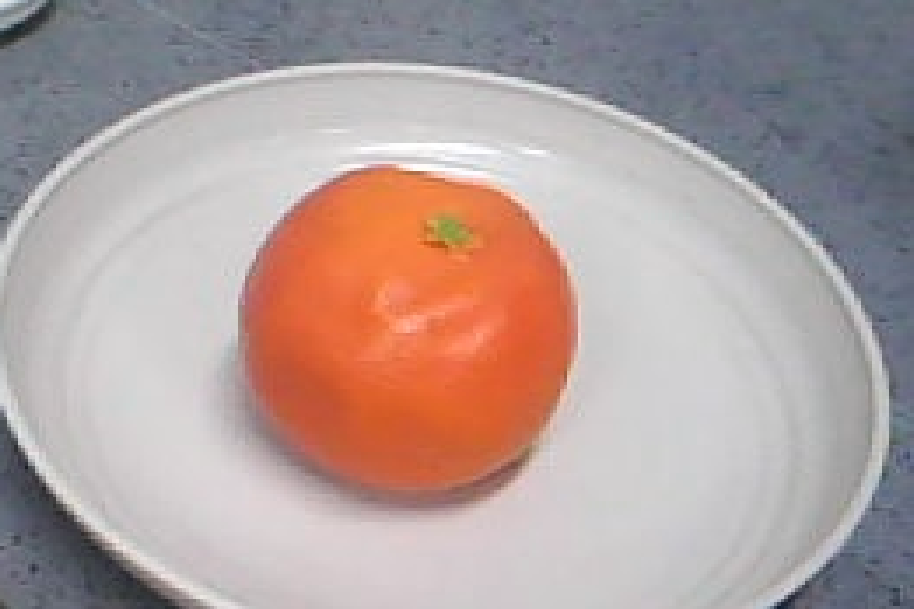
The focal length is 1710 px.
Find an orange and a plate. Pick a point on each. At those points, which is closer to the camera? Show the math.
Orange: pixel (411, 309), depth ≈ 34.5 cm
Plate: pixel (705, 460), depth ≈ 39.5 cm
Depths: 34.5 < 39.5
Closer to the camera: orange
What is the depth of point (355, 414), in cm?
34.9
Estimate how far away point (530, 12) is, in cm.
53.0
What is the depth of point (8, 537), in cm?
36.3
